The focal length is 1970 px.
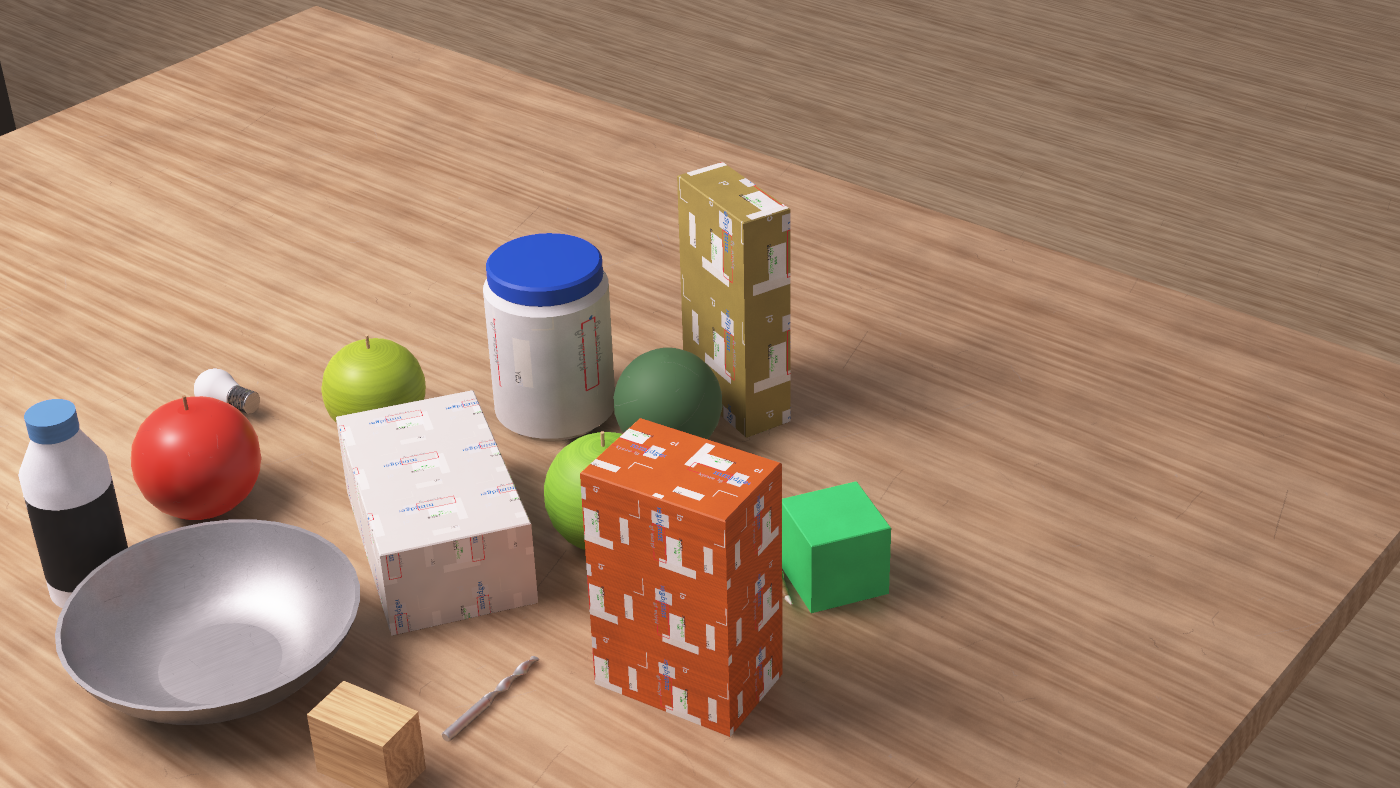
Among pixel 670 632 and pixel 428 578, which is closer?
pixel 670 632

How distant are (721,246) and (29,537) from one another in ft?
1.627

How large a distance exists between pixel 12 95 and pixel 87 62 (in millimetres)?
173

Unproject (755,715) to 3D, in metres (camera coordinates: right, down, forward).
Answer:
(0.032, 0.186, 1.137)

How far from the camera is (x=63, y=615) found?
3.799ft

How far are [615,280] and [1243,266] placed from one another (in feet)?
5.347

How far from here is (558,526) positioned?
4.083 ft

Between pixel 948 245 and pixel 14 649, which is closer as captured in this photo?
pixel 14 649

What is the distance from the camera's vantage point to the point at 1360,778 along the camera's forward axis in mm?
2040

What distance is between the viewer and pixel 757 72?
3564 millimetres

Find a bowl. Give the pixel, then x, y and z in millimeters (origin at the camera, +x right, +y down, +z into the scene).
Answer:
[208,620], at (-303, 140, 1215)

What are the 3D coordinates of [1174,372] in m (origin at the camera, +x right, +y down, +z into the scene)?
(0.345, -0.016, 1.431)

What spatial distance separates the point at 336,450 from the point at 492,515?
0.715ft

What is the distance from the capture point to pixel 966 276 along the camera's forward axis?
5.102ft

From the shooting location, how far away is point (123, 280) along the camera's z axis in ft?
5.194

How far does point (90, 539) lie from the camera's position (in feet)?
3.960

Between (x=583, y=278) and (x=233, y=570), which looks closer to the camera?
(x=233, y=570)

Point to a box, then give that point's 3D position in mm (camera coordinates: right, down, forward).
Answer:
(437, 512), at (-161, 72, 1204)

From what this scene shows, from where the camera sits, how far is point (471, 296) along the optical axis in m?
1.548
